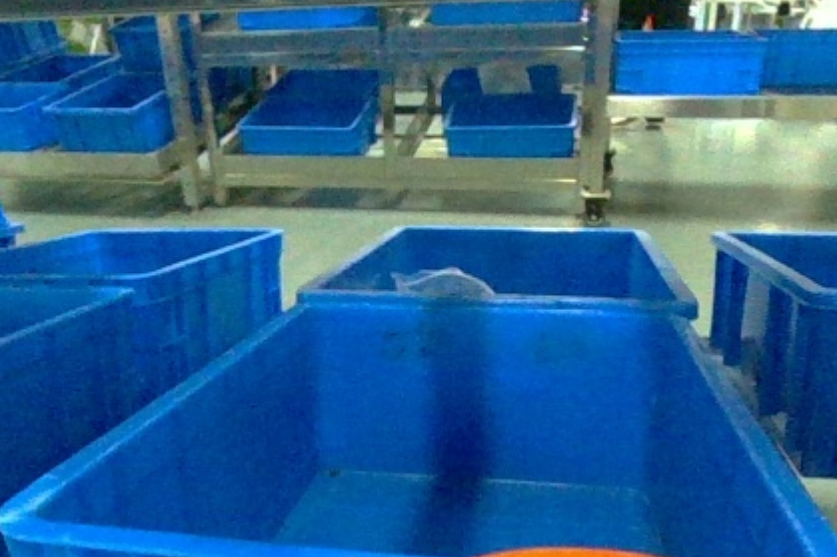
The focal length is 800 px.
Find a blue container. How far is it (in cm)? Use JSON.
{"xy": [534, 266], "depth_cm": 108.7}
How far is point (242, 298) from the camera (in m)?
1.028
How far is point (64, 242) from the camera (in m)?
1.135
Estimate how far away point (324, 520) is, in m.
0.651
